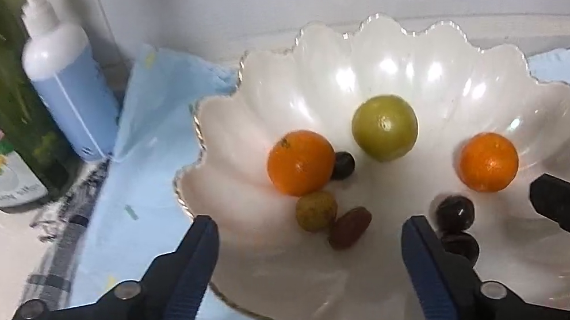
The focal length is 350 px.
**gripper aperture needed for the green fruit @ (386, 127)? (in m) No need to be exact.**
0.05 metres

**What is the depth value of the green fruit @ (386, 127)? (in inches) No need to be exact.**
9 inches

